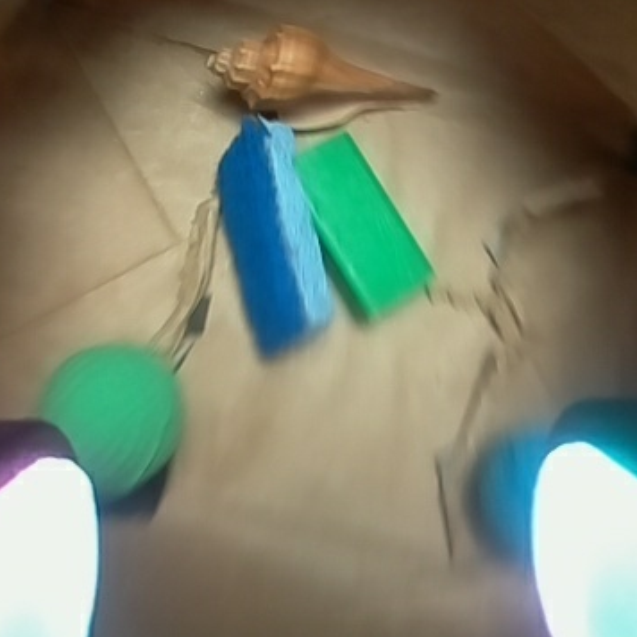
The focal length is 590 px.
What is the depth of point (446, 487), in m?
0.205
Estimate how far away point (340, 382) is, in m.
0.207
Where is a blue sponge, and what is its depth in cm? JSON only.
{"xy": [271, 231], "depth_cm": 18.9}
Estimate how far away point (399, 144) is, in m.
0.228
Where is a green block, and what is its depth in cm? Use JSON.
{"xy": [382, 263], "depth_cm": 20.7}
